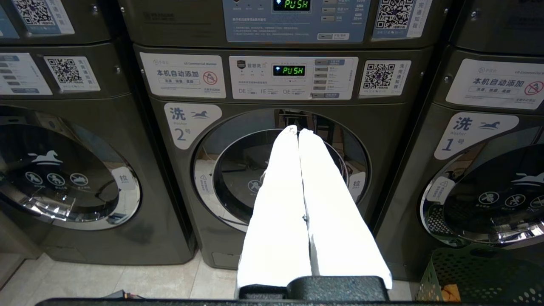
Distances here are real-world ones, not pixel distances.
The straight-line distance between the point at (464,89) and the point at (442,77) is 2.1 inches.
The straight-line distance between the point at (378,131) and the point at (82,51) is 28.8 inches.
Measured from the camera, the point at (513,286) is 40.3 inches away.
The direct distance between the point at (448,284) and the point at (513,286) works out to 8.1 inches.
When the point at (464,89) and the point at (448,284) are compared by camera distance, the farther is the point at (448,284).
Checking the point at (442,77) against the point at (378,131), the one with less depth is the point at (442,77).
